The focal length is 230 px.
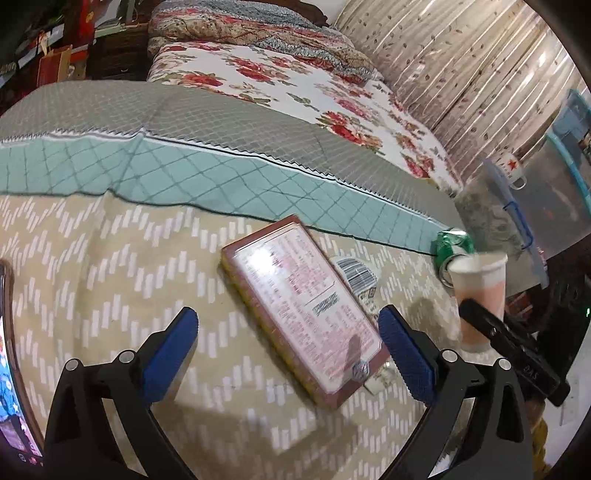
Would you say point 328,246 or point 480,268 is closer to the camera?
point 480,268

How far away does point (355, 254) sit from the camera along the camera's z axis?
221mm

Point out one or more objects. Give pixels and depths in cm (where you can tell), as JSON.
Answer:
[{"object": "red star", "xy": [511, 166]}, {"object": "flat red-edged box", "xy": [303, 317], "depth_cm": 12.9}, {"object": "grey plastic bin", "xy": [546, 206]}, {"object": "folded floral quilt", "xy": [295, 85], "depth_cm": 65.0}, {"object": "barcode wrapper", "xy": [356, 277], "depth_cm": 18.4}, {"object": "phone screen", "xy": [7, 369]}]

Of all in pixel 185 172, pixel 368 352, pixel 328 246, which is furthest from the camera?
pixel 328 246

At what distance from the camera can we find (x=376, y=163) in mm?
390

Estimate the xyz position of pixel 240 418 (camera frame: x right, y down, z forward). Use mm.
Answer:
(-30, 103, 106)

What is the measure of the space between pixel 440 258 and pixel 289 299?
0.27 meters

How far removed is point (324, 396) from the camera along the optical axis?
11.2 centimetres

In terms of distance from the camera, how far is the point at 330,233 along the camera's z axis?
220 millimetres

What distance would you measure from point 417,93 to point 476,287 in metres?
1.64

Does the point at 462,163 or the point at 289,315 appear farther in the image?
the point at 462,163

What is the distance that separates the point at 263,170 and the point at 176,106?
158 millimetres

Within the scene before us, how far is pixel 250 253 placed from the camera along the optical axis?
0.14 m

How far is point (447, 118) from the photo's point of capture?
996 millimetres

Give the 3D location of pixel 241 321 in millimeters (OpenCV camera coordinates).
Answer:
(-31, 48, 140)

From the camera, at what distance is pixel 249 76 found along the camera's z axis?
0.55m

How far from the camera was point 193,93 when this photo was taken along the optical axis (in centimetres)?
26.0

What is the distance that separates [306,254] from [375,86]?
1.56 metres
